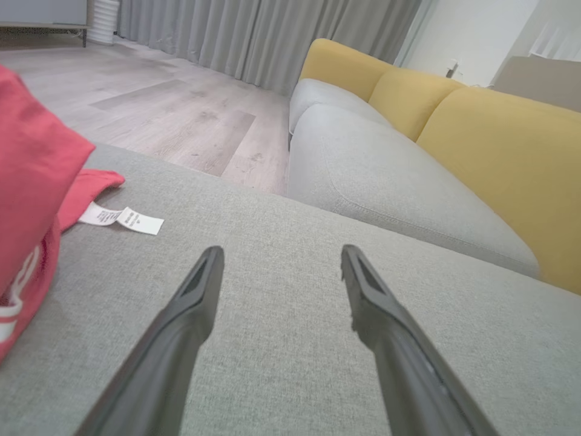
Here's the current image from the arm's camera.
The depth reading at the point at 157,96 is 185 centimeters.
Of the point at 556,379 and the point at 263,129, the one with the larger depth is the point at 263,129.
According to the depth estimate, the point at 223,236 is 28 centimeters from the camera.
